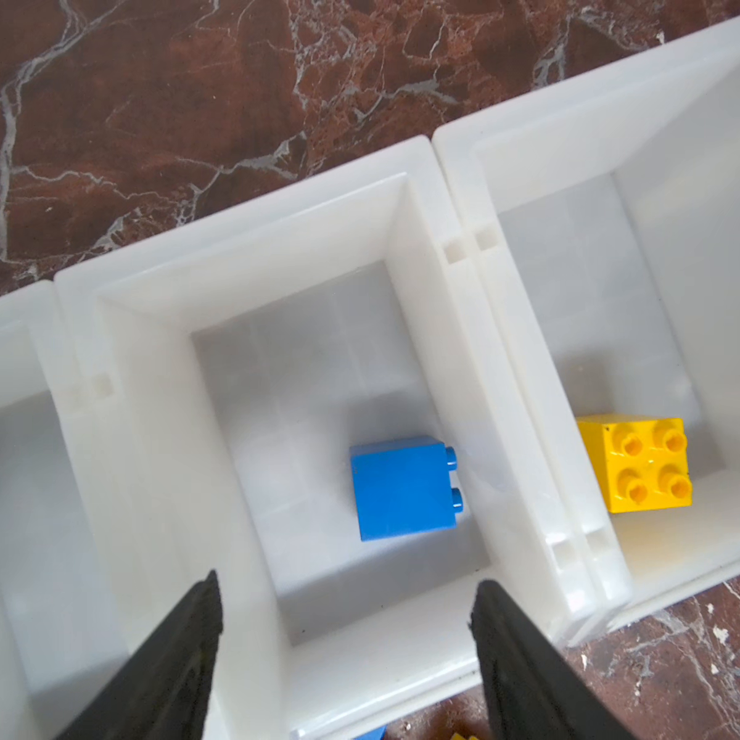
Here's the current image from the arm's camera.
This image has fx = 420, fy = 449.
**Question:** Which piece, left or right, would the square yellow brick at 634,445 land in if the picture were sliced top to bottom at a point between the square yellow brick at 634,445 and the blue lego at 408,499?
**Answer:** Right.

**Question:** To slide the blue lego at 408,499 away from the square yellow brick at 634,445, which way should I push it, right or left, from the camera's view?
**Answer:** Left.

